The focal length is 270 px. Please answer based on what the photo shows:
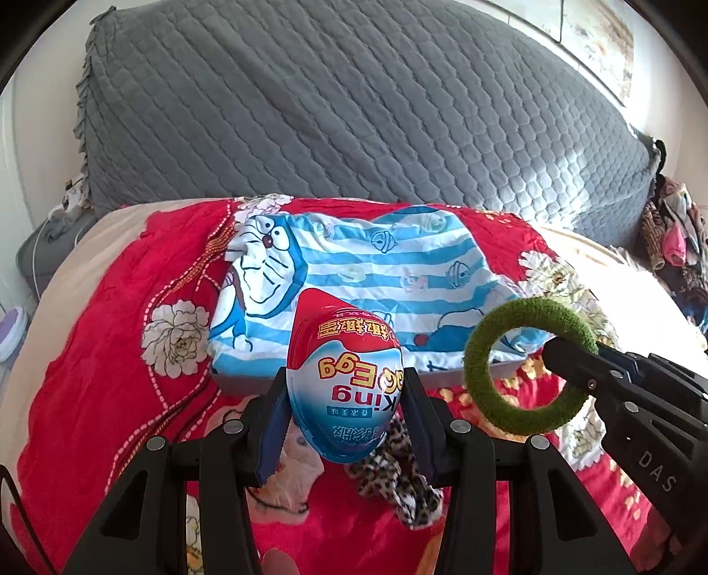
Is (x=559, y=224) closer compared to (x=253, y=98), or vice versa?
(x=253, y=98)

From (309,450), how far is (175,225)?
409 mm

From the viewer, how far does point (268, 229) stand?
0.336 meters

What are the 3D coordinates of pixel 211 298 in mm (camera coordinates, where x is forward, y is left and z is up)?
(291, 161, 5)

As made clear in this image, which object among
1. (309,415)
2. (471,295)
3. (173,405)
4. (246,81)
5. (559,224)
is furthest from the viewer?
(559,224)

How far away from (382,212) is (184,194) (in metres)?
0.432

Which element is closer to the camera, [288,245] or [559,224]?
[288,245]

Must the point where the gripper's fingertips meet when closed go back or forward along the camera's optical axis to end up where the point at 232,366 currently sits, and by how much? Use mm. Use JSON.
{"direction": "forward", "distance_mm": 63}

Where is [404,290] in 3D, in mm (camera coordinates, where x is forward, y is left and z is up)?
(332, -67, 16)

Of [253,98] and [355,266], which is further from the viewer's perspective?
[253,98]

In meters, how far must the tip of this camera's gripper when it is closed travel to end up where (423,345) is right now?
0.164

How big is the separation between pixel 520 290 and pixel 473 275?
0.341ft

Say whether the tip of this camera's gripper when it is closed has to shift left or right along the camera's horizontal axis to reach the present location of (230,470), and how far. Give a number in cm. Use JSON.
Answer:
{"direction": "left", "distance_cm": 3.1}

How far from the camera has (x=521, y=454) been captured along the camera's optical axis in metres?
0.062

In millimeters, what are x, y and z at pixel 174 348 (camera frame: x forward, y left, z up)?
(244, 186, -48)

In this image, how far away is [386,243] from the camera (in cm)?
36.6

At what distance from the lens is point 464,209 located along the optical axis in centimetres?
51.6

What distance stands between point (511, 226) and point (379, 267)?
33.4cm

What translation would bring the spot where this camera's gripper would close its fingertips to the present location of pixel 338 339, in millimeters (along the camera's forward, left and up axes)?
(-32, 4, 21)

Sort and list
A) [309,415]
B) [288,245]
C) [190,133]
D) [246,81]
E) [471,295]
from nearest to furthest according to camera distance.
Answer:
[309,415] < [471,295] < [288,245] < [246,81] < [190,133]

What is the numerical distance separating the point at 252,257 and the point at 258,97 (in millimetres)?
384

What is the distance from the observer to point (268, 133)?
0.456m

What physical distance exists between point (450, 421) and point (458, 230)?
1.090 ft

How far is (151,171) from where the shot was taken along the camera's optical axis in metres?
0.437

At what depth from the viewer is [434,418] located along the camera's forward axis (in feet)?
0.267

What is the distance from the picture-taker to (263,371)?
0.653ft

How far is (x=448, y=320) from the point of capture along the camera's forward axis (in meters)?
0.300
